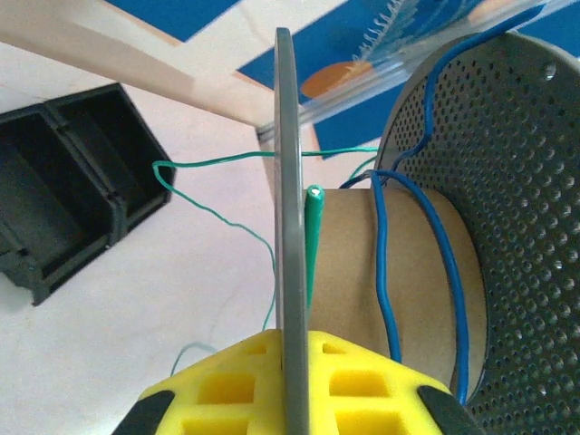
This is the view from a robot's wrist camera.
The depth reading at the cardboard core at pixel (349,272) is 0.120 m.
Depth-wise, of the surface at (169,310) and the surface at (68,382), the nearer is the surface at (68,382).
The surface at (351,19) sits 0.595 m from the camera.
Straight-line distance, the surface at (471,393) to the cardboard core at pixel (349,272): 0.059 m.
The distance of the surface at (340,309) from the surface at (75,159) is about 0.400 m.
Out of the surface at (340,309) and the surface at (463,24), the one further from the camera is the surface at (463,24).
